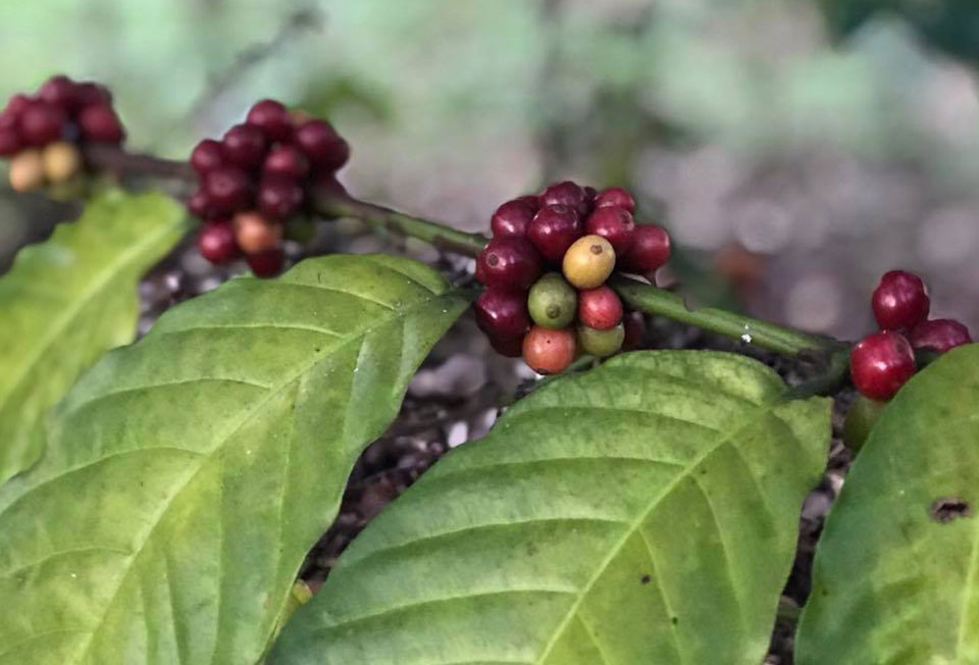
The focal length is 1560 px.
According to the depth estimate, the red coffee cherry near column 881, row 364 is twelve inches from the camera.
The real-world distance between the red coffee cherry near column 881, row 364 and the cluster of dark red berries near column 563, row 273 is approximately three inches.
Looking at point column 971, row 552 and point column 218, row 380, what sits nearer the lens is point column 971, row 552.
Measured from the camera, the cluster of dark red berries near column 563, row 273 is thirteen inches away.
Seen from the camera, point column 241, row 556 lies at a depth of twelve inches.
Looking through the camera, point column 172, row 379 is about thirteen inches away.
